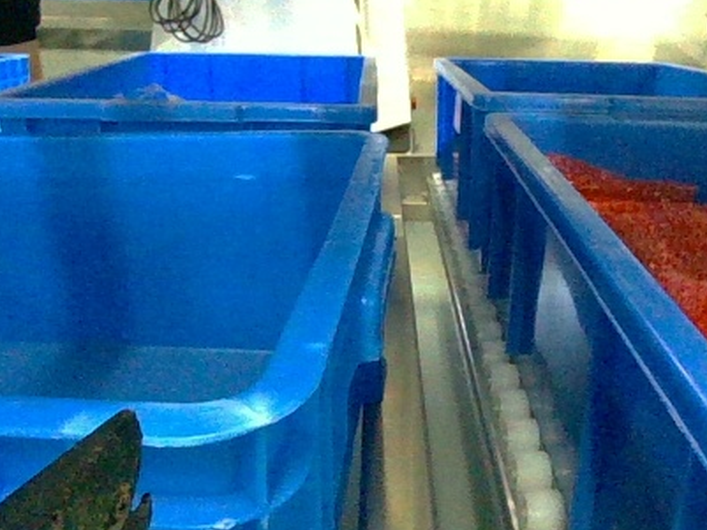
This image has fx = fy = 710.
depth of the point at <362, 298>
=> about 27 centimetres
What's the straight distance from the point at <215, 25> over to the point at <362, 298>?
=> about 116 centimetres
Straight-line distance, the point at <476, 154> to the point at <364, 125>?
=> about 11 centimetres
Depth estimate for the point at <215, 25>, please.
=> about 130 centimetres
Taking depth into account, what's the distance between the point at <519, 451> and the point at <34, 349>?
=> about 35 centimetres
